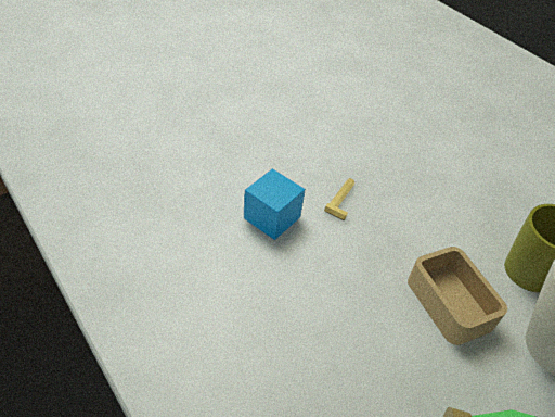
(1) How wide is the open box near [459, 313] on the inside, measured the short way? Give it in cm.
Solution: 4.0
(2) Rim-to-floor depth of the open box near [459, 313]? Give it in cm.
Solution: 2.4
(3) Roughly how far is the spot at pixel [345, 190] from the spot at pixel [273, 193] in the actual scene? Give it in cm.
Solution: 9.1
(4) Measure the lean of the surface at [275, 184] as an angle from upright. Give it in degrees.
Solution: 90
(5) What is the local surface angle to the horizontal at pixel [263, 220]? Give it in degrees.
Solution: 90
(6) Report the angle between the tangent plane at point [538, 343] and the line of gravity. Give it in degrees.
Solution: 12
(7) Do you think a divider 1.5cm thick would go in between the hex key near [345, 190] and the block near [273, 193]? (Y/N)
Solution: Y.
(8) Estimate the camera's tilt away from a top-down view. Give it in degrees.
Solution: 43
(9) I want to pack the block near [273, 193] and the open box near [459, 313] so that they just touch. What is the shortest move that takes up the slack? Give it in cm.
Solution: 11.6
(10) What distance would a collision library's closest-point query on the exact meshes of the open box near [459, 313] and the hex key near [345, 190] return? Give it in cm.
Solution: 8.2
